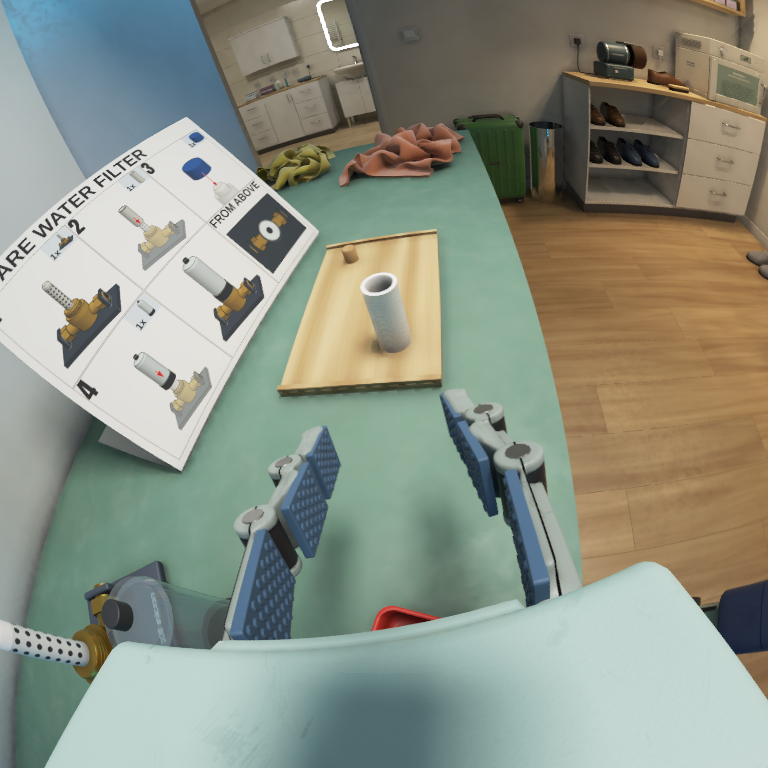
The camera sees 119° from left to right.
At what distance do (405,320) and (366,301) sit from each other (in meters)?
0.044

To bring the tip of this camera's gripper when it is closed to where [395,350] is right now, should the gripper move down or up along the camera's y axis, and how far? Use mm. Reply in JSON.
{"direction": "up", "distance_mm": 61}

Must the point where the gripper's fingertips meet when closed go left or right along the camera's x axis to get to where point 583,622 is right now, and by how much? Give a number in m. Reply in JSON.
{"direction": "right", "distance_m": 0.021}

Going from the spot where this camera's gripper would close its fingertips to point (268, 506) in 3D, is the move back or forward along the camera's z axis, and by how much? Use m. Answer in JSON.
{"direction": "back", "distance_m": 0.050}

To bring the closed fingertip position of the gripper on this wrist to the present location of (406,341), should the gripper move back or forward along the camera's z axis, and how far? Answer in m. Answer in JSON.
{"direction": "forward", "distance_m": 0.180}

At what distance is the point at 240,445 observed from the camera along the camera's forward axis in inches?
13.25

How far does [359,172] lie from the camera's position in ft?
2.255

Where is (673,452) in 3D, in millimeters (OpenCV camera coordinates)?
(914, 216, 899)

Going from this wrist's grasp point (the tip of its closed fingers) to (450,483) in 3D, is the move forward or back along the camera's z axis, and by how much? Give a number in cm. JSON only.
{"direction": "forward", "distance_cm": 10.2}

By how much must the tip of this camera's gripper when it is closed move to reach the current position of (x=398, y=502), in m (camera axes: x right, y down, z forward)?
(0.009, 0.060, 0.102)

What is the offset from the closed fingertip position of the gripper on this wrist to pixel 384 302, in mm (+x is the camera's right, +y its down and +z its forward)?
(-2, -98, 136)

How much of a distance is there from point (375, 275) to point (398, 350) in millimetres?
76

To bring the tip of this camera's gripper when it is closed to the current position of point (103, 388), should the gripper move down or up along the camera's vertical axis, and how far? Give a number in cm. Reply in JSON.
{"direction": "up", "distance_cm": 2.5}

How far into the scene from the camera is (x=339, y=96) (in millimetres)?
3804

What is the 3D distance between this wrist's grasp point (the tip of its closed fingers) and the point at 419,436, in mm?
136

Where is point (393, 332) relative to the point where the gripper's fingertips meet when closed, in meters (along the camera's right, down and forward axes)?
(0.006, -0.076, 0.164)

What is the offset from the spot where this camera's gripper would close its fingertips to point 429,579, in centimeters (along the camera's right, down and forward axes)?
(2.9, 10.6, 6.1)

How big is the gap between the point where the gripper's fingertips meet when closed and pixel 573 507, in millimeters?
162

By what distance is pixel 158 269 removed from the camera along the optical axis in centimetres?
35.2

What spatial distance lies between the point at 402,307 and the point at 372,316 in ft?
0.091
